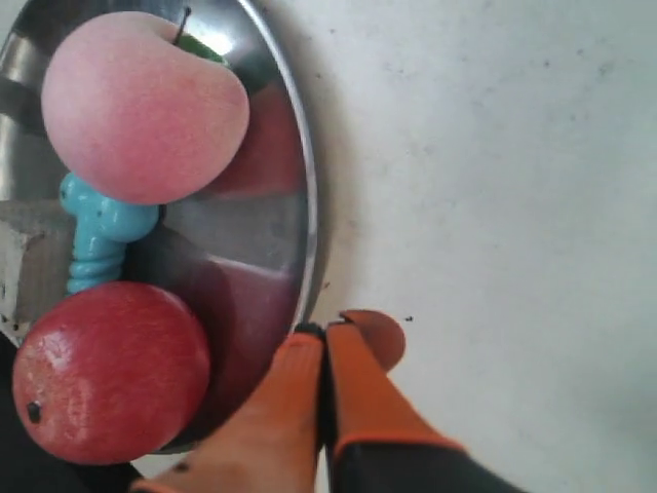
Which one is less deep in the scene, pixel x=141, y=294 or pixel x=514, y=25? Answer in JSON.
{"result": "pixel x=514, y=25"}
between pixel x=194, y=382 and pixel x=375, y=384 which is further from camera
Answer in JSON.
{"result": "pixel x=194, y=382"}
How far does the camera sit from pixel x=259, y=353 (m)? Answer in JSON.
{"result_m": 0.251}
How far back from the lens is pixel x=566, y=380 (m)? Answer in JSON.
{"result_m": 0.183}
Need depth of pixel x=241, y=445 from the camera. I need it in m. Answer in JSON.
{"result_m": 0.069}
Using depth, how far is pixel x=514, y=25 from pixel x=375, y=384 (m)? Answer in JSON.
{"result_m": 0.151}
How far is pixel x=259, y=353 located from pixel x=141, y=294 (m)? Answer in JSON.
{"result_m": 0.063}
